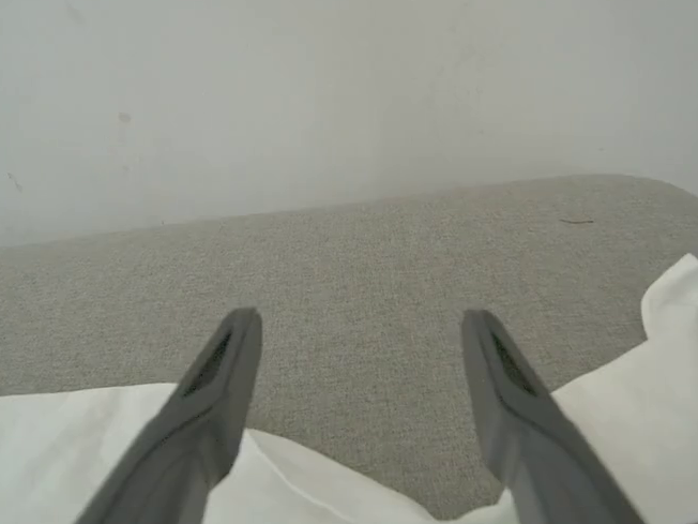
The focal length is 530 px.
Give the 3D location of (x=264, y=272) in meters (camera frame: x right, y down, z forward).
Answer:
(-0.050, 0.007, 0.313)

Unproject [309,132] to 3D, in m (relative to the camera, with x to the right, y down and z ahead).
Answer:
(-0.035, -0.116, 0.473)

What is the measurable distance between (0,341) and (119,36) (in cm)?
25.9

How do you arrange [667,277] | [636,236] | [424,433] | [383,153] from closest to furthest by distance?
[424,433]
[667,277]
[636,236]
[383,153]

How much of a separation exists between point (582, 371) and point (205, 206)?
390 mm

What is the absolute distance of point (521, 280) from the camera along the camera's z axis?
288mm

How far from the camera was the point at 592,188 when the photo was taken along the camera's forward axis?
15.01 inches

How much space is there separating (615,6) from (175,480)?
478mm

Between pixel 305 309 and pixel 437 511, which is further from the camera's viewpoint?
pixel 305 309

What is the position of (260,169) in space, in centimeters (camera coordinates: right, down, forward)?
(-8.3, -8.6, 49.5)

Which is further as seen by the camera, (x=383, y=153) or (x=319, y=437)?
(x=383, y=153)

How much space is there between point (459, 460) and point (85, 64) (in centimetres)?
41.8

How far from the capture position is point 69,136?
0.469m

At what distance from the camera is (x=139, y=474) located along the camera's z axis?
72mm

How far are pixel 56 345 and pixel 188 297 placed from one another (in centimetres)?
7.0

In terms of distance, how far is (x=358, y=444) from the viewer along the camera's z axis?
0.687 ft

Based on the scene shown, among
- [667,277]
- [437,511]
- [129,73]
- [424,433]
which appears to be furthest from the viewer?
[129,73]

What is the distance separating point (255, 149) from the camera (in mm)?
482

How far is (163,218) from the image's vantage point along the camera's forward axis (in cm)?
52.6

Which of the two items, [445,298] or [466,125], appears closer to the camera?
[445,298]

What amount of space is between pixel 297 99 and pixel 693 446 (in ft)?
1.240

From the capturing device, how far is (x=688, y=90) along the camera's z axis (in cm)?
45.8

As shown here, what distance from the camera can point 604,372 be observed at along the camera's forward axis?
0.216 metres
